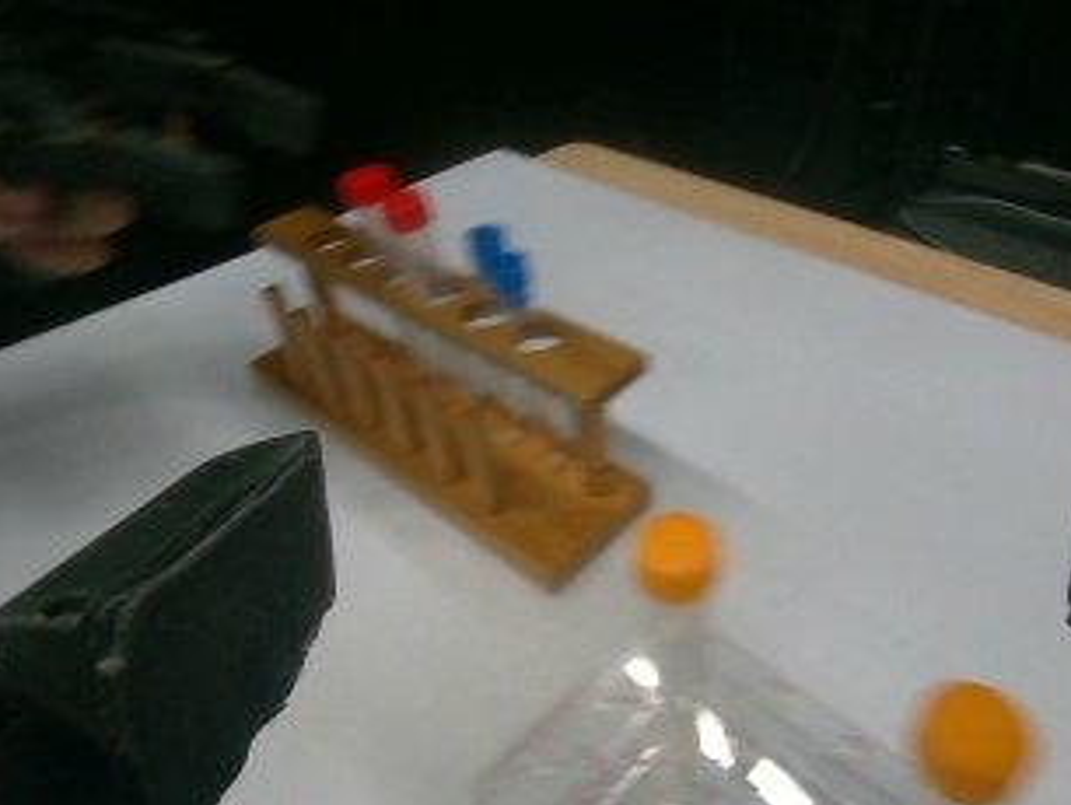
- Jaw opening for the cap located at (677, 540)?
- around 1.8cm
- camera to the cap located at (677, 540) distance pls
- around 18.0cm
